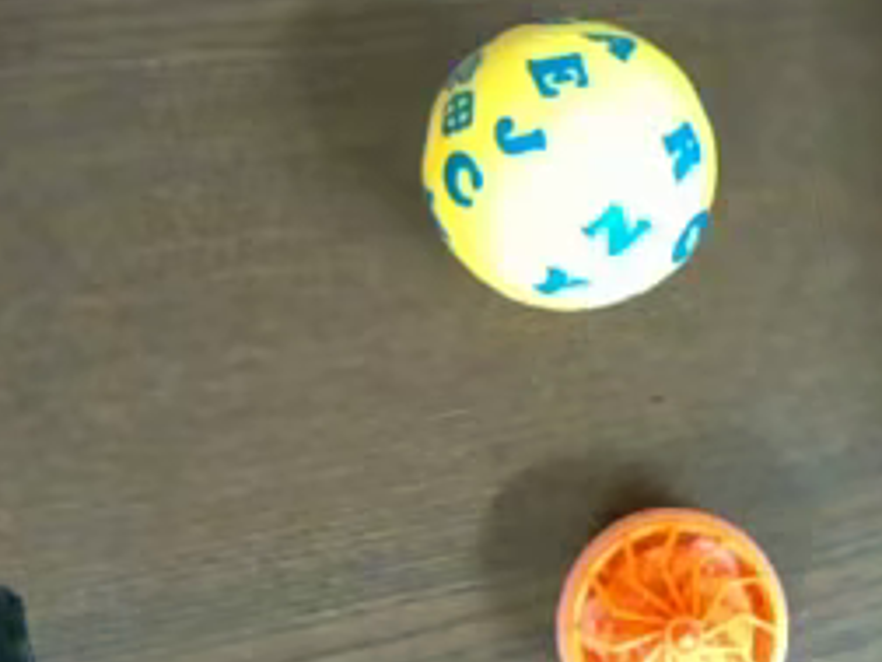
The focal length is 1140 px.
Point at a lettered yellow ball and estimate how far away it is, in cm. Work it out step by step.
Location: (568, 138)
Endpoints: (425, 166), (715, 166)
Size in pixels = 715 − 425 = 290 px
Actual size ≈ 6.3 cm
Depth = focal length × actual size / size in pixels = 1140 × 6.3 / 290 = 24.8 cm
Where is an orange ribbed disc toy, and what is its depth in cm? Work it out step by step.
Location: (670, 607)
Endpoints: (558, 628), (785, 628)
Size in pixels = 785 − 558 = 227 px
Actual size ≈ 5.1 cm
Depth = focal length × actual size / size in pixels = 1140 × 5.1 / 227 = 25.6 cm
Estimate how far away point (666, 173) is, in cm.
23.8
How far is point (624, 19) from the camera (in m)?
0.31
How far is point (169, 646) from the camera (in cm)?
26.7
